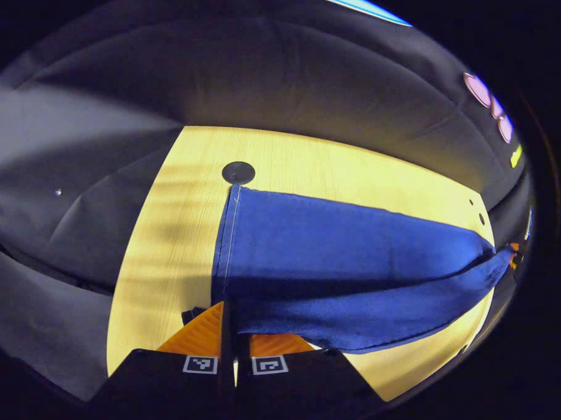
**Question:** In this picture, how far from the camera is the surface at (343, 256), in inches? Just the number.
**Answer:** 10.9

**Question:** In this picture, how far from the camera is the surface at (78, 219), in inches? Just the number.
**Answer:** 11.0

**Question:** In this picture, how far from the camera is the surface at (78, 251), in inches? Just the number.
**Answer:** 10.2

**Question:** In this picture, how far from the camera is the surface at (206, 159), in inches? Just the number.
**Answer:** 13.4

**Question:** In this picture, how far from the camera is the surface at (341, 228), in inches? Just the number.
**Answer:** 11.8

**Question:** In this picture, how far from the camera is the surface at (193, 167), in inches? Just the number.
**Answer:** 12.8

